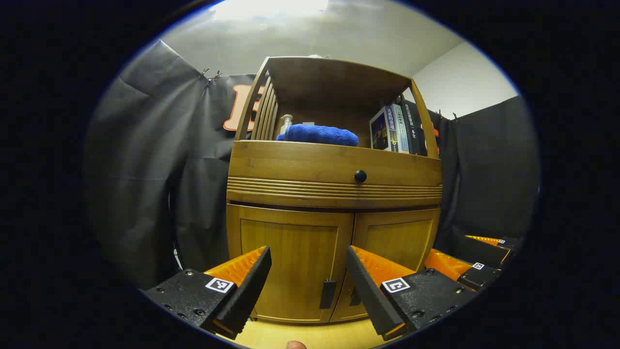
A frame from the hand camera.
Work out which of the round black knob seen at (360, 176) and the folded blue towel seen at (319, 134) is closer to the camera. round black knob
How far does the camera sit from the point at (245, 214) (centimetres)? 28.6
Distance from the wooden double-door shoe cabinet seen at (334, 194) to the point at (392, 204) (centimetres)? 13.3
